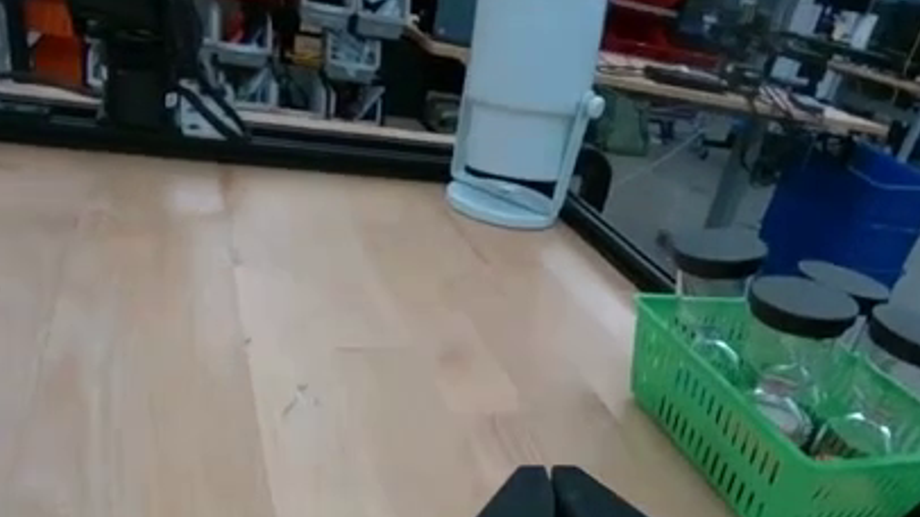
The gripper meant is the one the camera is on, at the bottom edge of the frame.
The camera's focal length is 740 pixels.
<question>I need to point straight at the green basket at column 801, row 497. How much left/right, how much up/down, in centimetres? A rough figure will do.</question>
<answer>Correction is 13 cm right and 11 cm down.</answer>
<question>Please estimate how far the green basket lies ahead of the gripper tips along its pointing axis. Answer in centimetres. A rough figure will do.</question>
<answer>About 18 cm, forward only.</answer>
